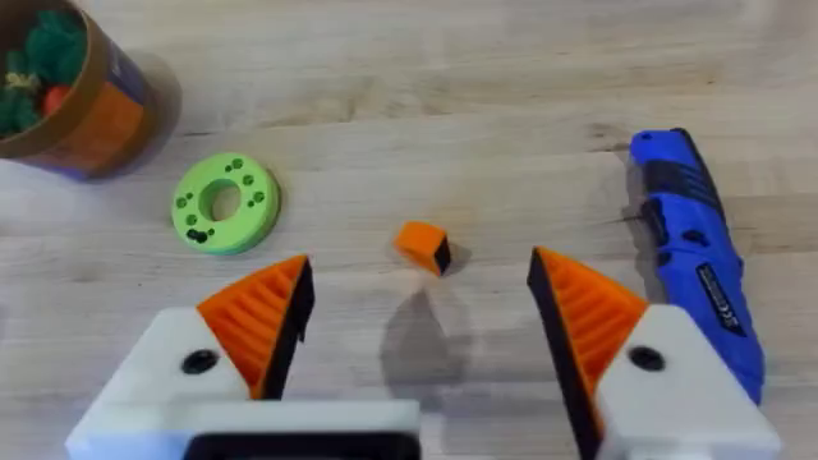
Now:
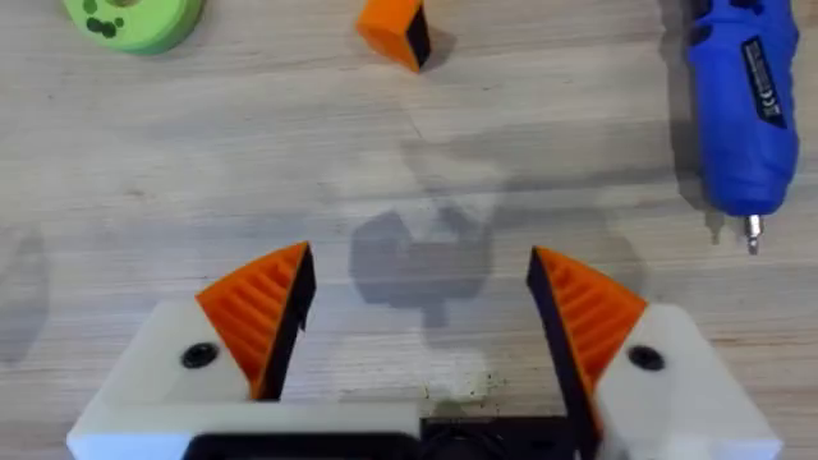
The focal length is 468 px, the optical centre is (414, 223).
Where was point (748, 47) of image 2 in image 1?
[702, 271]
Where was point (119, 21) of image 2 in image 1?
[211, 231]
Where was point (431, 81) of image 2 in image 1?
[450, 284]
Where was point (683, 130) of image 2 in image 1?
hidden
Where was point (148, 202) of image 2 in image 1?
hidden
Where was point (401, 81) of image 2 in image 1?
[426, 283]
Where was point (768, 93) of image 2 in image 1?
[725, 308]
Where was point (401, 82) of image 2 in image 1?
[426, 284]
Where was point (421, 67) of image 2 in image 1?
[442, 272]
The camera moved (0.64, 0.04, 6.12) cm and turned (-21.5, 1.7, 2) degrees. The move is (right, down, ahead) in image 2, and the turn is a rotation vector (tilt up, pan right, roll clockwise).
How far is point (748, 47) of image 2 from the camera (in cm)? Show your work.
Same point in image 1: (702, 271)
Lens distortion: small
With the camera's turn undone = (702, 271) rotated by (21.5, -1.7, -2) degrees = (692, 82)
Disparity in x = 692 − 748 = -56 px
Pixels from centre = 692 − 414 = 278 px
Depth = (focal length × move right − pixels from centre × move ahead) ÷ disparity = (468 × 0.64 − 278 × 6.12) ÷ (-56) = (299.52 − 1701.36) ÷ (-56) = -1401.84 ÷ (-56) = 25.0 cm
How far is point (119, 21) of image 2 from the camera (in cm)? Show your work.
Same point in image 1: (211, 231)
Lens distortion: small
With the camera's turn undone = (211, 231) rotated by (21.5, -1.7, -2) degrees = (177, 55)
Disparity in x = 177 − 119 = 58 px
Pixels from centre = 177 − 414 = -237 px
Depth = (focal length × move right − pixels from centre × move ahead) ÷ disparity = (468 × 0.64 − (-237) × 6.12) ÷ 58 = (299.52 − (-1450.44)) ÷ 58 = 1749.96 ÷ 58 = 30.2 cm
